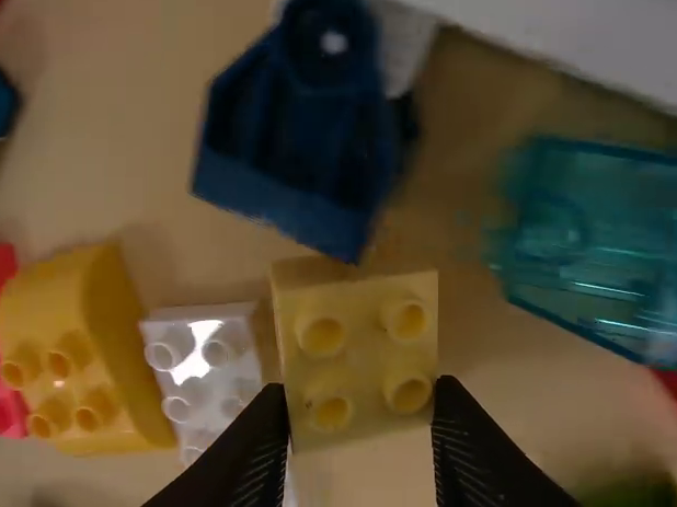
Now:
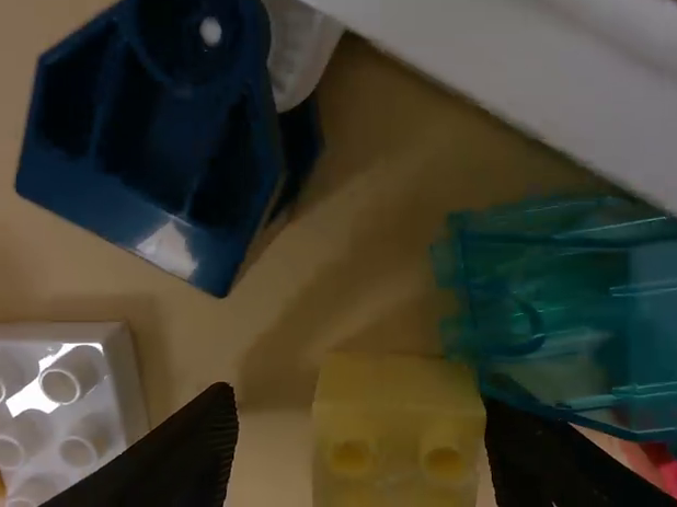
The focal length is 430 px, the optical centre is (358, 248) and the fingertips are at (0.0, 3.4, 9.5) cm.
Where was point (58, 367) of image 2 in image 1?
[214, 338]
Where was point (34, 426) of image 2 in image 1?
[197, 388]
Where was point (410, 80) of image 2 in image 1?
[496, 57]
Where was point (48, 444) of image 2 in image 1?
[209, 401]
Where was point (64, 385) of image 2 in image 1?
[220, 353]
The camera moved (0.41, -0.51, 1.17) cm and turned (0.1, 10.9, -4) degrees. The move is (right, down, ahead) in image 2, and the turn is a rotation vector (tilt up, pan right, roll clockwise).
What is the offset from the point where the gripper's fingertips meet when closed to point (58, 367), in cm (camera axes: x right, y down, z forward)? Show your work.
Same point in image 1: (214, 338)
Lens distortion: small
Corrected for the turn = (214, 338) rotated by (-0.1, -10.9, 4) degrees = (109, 333)
Disparity in x = 109 - 58 = 51 px
Pixels from centre = 109 - 358 = -249 px
Depth = (focal length × move right - pixels from centre × move ahead) / disparity = (430 × 0.41 - (-249) × 1.17) / 51 = (176.3 - (-291.33)) / 51 = 467.63 / 51 = 9.2 cm
Right of the camera = (x - centre x) × depth / focal length = (58 - 358) × 9.2 / 430 = -6.4 cm
Down from the camera = (y - centre y) × depth / focal length = (367 - 248) × 9.2 / 430 = 2.5 cm
Offset = (right, down, depth) - fingertips = (-6.4, 2.5, 9.2) - (0.0, 3.4, 9.5) = (-6.4, -0.9, -0.3) cm
Would the fingertips close on that exact spot? no
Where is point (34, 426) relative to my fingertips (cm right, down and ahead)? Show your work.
Same point in image 1: (197, 388)
Lens distortion: small
Corrected for the turn = (197, 388) rotated by (-0.1, -10.9, 4) degrees = (84, 387)
Disparity in x = 84 - 34 = 50 px
Pixels from centre = 84 - 358 = -274 px
Depth = (focal length × move right - pixels from centre × move ahead) / disparity = (430 × 0.41 - (-274) × 1.17) / 50 = (176.3 - (-320.58)) / 50 = 496.88 / 50 = 9.9 cm
Right of the camera = (x - centre x) × depth / focal length = (34 - 358) × 9.9 / 430 = -7.5 cm
Down from the camera = (y - centre y) × depth / focal length = (426 - 248) × 9.9 / 430 = 4.1 cm
Offset = (right, down, depth) - fingertips = (-7.5, 4.1, 9.9) - (0.0, 3.4, 9.5) = (-7.5, 0.7, 0.4) cm
Would the fingertips close on that exact spot? no
